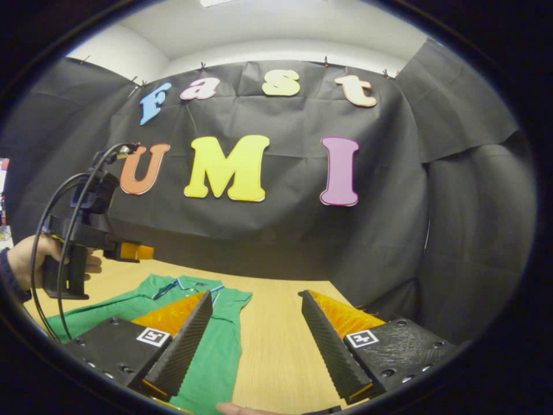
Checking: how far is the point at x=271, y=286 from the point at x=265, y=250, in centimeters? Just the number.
16.3

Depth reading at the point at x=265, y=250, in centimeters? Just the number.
70.0

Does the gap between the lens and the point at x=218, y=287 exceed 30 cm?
yes

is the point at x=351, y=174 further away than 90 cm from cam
no

